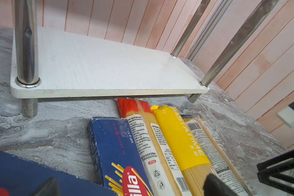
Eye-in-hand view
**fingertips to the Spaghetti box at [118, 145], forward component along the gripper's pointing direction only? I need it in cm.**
11.4cm from the fingertips.

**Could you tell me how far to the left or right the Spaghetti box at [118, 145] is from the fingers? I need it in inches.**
About 0.7in to the left.

